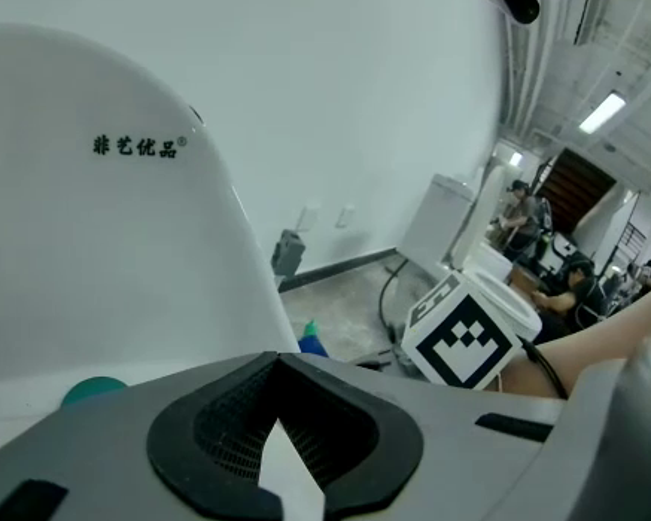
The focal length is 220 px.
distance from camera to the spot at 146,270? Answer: approx. 10.6 cm
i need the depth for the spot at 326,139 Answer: approx. 63.0 cm
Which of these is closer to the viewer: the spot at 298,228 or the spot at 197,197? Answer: the spot at 197,197
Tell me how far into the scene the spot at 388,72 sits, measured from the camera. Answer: approx. 64.6 cm
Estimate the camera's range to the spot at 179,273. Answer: approx. 11.9 cm
